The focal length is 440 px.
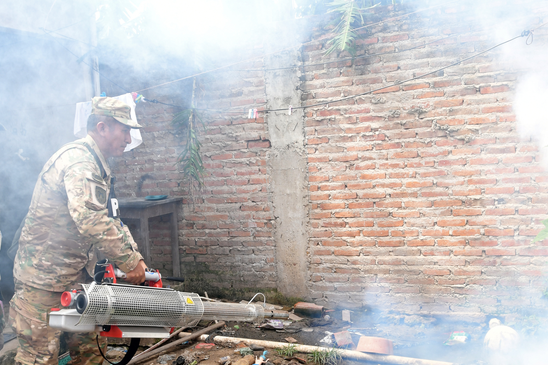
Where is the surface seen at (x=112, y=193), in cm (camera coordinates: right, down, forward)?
(-128, 10, 360)

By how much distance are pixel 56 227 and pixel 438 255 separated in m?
3.85

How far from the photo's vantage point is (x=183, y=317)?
2.94 meters

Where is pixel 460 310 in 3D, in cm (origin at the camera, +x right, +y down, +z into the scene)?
(211, 145, 482)

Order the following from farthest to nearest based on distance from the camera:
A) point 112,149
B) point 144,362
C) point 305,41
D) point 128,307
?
point 305,41 > point 144,362 > point 112,149 > point 128,307

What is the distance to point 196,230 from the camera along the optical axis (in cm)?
594

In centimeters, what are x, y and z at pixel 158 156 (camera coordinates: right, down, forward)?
(-155, -34, 608)

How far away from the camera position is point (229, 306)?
11.1 feet

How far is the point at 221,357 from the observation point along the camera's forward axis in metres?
4.45

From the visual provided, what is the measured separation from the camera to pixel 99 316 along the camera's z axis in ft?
8.34

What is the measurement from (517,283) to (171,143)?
4527mm

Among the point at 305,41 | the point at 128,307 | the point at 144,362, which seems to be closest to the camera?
the point at 128,307

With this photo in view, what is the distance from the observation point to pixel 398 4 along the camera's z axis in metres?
4.97

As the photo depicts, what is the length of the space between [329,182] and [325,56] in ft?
4.87

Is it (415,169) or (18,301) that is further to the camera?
(415,169)

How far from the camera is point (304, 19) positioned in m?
5.34

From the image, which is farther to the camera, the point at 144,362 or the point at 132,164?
the point at 132,164

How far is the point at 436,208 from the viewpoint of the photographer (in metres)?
4.88

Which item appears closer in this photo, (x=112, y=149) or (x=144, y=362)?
(x=112, y=149)

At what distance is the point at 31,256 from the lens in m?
2.98

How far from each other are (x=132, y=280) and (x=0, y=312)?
132 centimetres

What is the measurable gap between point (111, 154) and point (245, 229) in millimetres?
2734

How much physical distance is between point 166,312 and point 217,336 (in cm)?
223
